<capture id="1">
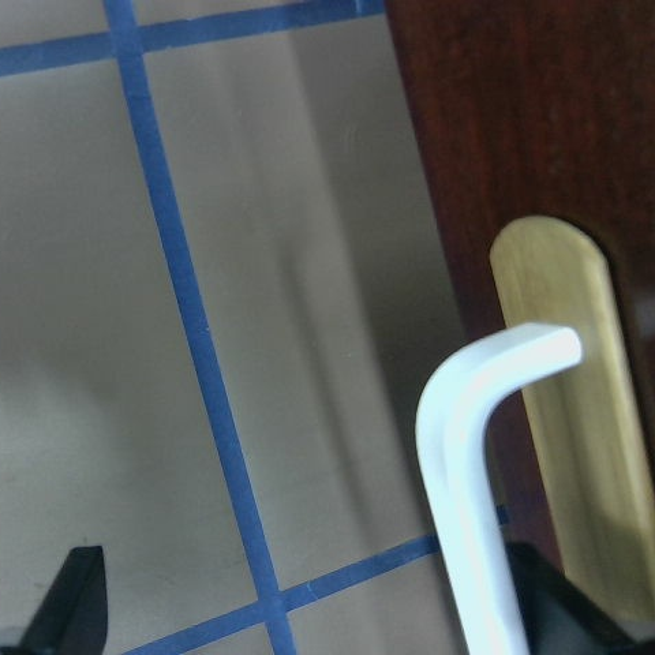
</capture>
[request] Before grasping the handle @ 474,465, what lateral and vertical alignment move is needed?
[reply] 1.4 inches right, 1.3 inches up
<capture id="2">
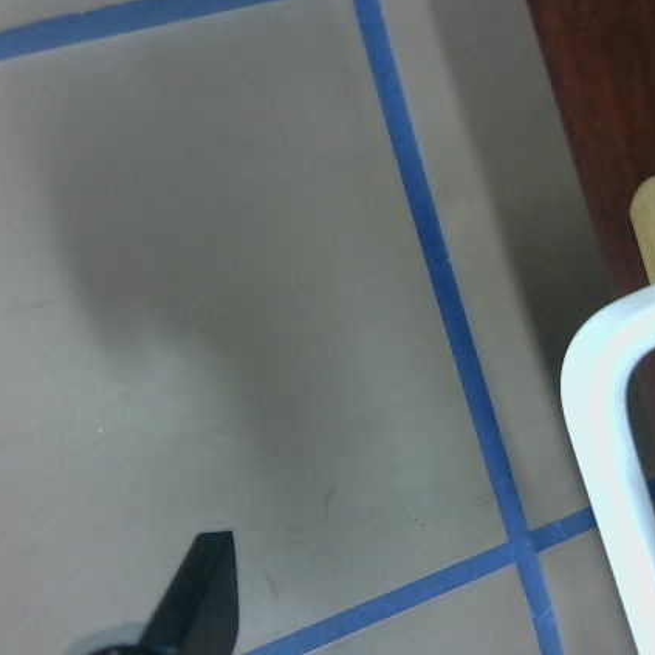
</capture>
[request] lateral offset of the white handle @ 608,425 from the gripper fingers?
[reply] 1.3 inches right
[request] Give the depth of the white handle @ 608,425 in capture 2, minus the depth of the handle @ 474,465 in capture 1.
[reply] 1.0 inches
